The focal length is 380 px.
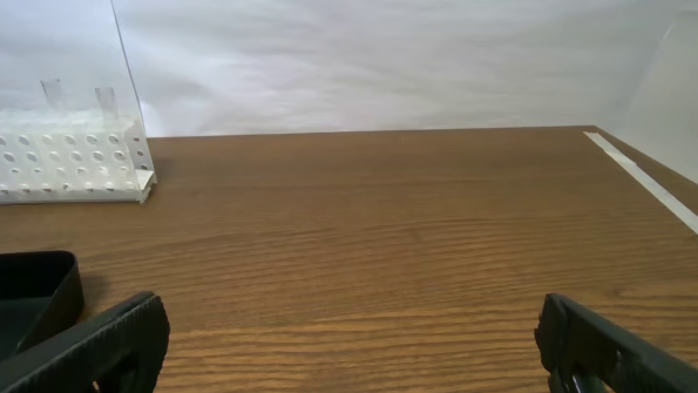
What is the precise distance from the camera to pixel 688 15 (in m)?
0.59

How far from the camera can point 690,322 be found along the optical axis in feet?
1.05

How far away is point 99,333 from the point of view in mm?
74

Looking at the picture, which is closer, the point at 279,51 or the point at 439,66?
the point at 279,51

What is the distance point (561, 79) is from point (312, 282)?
1.855 feet

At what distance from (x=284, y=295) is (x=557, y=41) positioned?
582 millimetres

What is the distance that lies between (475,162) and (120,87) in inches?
20.72

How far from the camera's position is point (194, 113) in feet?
1.93

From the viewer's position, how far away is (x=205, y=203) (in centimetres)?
44.9

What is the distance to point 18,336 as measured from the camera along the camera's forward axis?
28.6 centimetres

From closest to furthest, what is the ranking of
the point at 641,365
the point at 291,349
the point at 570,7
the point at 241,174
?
1. the point at 641,365
2. the point at 291,349
3. the point at 241,174
4. the point at 570,7

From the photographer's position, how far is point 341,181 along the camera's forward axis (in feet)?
1.65

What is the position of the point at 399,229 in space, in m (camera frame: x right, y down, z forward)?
(0.055, 0.036, 0.418)

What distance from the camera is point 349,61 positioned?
579mm

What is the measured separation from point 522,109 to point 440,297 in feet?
1.53

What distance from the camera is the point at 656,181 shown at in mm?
535

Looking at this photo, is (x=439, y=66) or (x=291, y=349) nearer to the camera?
(x=291, y=349)

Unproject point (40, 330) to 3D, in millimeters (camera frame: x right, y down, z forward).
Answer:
(-201, 87, 249)

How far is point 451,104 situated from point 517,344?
17.34 inches

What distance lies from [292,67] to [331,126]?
0.367 ft

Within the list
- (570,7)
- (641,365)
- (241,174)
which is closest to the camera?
(641,365)

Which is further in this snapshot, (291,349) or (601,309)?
(601,309)

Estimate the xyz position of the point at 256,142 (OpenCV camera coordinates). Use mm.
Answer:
(-143, -83, 593)
